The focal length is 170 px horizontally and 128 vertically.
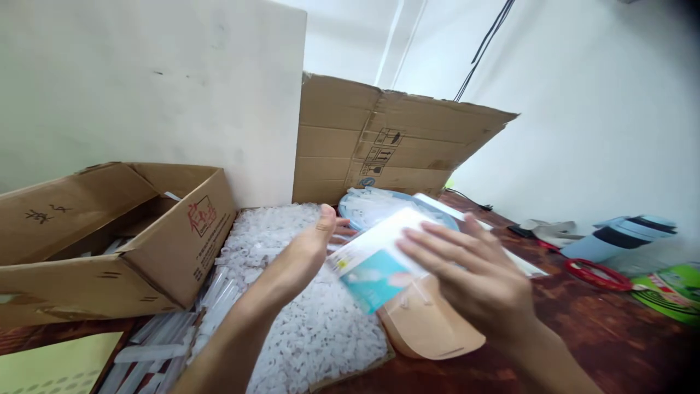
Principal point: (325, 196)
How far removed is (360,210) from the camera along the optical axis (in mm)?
491

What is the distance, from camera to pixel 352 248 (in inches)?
8.33

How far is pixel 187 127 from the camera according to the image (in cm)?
36.5

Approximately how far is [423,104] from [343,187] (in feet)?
1.254

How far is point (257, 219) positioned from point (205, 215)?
0.144 meters

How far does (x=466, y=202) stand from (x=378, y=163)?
621 millimetres

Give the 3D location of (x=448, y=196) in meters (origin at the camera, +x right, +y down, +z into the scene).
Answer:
(0.659, 0.003, 0.912)

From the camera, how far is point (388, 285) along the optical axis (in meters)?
0.176

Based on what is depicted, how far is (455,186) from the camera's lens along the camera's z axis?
96.2 centimetres

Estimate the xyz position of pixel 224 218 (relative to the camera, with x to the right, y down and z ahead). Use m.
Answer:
(-0.243, 0.073, 0.410)

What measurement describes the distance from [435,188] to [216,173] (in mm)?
790

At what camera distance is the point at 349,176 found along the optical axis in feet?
2.003

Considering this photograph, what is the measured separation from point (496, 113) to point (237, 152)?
2.386 feet

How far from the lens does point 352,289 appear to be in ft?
0.592

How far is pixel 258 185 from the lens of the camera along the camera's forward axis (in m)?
0.503

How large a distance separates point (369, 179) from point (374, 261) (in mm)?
481

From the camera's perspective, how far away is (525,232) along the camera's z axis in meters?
0.661

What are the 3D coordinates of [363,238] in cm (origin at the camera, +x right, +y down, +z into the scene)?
(4.9, 7.3, 21.6)
